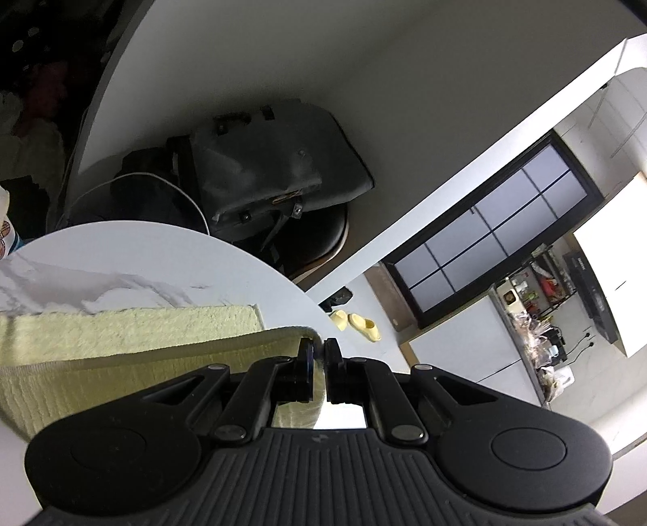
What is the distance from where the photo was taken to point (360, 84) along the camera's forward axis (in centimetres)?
76.0

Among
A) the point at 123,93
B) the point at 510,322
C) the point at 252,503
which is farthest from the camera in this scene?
the point at 510,322

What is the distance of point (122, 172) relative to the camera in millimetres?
608

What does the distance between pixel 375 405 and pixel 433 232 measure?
249.4 cm

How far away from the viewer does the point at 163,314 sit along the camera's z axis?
0.865 ft

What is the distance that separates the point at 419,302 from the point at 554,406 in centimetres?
151.6

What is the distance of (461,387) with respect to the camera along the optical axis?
7.7cm

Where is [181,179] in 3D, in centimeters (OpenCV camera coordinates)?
(-33.8, -22.8, 65.1)

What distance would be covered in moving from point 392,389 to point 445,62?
2.824ft

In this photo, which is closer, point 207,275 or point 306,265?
point 207,275

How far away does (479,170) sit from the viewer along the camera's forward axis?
0.694 meters

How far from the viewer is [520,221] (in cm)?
193.5

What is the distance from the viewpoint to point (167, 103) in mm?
603

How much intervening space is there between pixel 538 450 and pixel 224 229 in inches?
26.34

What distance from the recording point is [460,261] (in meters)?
2.249

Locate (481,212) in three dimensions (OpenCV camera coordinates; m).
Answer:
(1.275, -0.487, 2.119)

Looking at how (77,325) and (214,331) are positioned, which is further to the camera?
(214,331)

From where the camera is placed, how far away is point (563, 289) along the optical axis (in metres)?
1.652

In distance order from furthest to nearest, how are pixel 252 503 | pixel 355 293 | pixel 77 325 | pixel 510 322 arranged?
pixel 355 293, pixel 510 322, pixel 77 325, pixel 252 503

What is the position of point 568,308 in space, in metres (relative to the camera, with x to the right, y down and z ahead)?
(1.846, 0.262, 1.659)

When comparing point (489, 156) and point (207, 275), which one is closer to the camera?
point (207, 275)

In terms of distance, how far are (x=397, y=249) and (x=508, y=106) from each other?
2025 mm

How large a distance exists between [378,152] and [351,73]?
0.964 ft
